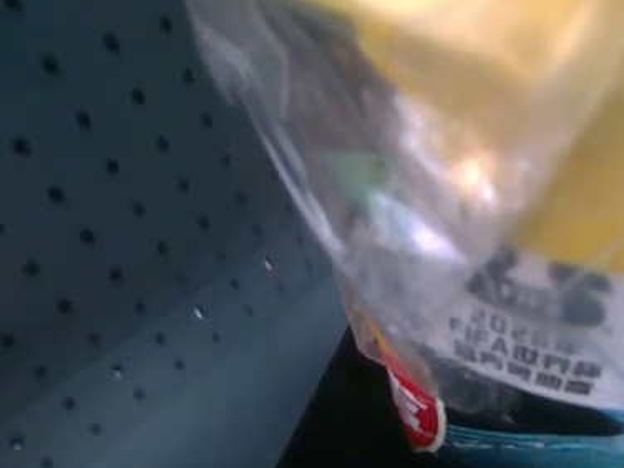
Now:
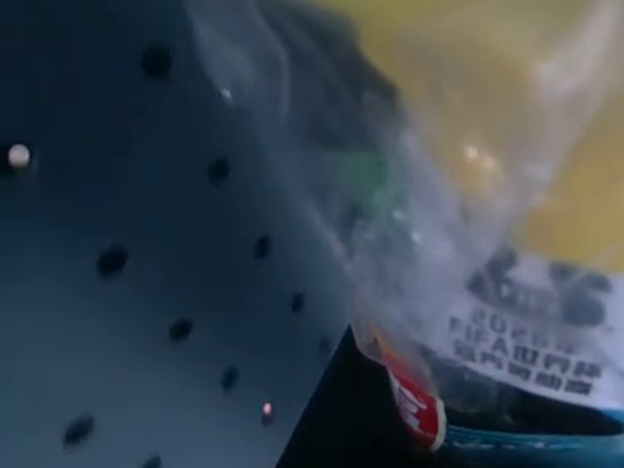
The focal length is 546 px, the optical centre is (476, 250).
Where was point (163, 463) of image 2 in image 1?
[230, 161]
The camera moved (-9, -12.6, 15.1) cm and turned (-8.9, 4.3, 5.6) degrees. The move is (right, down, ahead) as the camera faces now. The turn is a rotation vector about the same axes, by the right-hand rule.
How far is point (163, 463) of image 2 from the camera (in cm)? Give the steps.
Same point in image 1: (230, 161)
Lens distortion: small
With the camera's turn undone = (230, 161) rotated by (8.9, -4.3, -5.6) degrees = (156, 95)
Shift in y = 95 − 463 = -368 px
Pixels from centre = 95 − 250 = -155 px
Depth = (focal length × move down − pixels from centre × move ahead) ÷ shift = (546 × (-12.6) − (-155) × 15.1) ÷ (-368) = (-6879.6 − (-2340.5)) ÷ (-368) = -4539.1 ÷ (-368) = 12.3 cm
